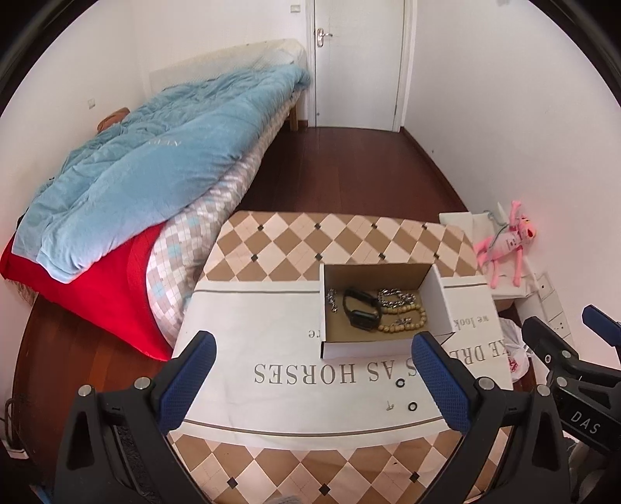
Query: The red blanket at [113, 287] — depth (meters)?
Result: 0.385 m
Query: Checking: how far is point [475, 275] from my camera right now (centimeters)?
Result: 40.9 cm
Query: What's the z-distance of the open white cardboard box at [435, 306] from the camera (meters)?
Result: 0.325 m
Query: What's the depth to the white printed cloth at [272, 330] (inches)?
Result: 13.8 in
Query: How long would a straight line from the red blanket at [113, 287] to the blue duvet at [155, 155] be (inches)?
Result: 12.1 in
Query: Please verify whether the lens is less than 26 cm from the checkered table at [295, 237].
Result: No
